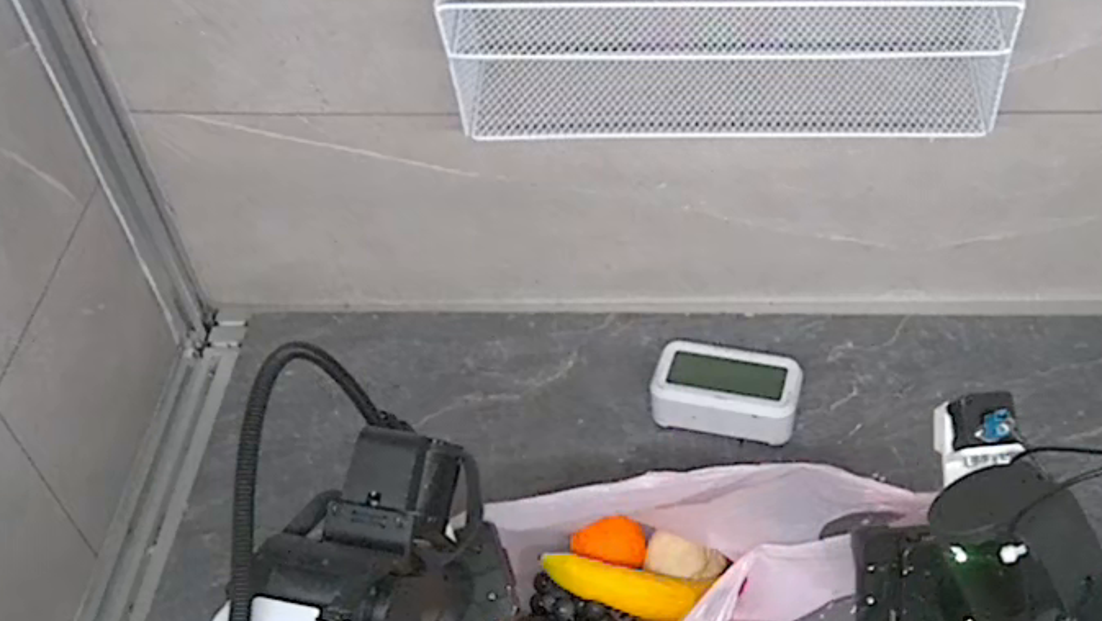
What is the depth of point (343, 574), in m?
0.592
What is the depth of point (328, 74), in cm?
105.4
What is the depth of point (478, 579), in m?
0.771
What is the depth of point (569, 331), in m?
1.222
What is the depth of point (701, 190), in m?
1.165
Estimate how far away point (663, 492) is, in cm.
87.6
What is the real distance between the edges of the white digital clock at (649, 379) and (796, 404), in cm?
13.9
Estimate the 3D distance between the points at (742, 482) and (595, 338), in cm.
37.9
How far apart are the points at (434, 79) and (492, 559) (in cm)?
38.1
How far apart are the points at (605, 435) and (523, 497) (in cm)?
29.6
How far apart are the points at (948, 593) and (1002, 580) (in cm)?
11.1
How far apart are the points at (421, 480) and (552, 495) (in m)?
0.171
